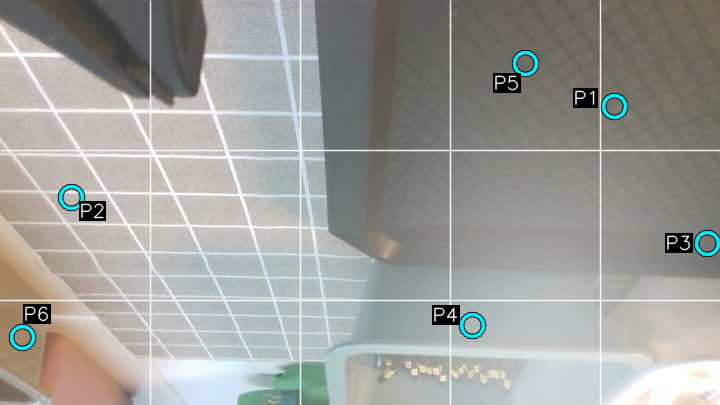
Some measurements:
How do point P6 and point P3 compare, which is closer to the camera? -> point P3
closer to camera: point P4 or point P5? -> point P5
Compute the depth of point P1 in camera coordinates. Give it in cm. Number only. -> 27.7
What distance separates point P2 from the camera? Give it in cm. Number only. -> 36.3
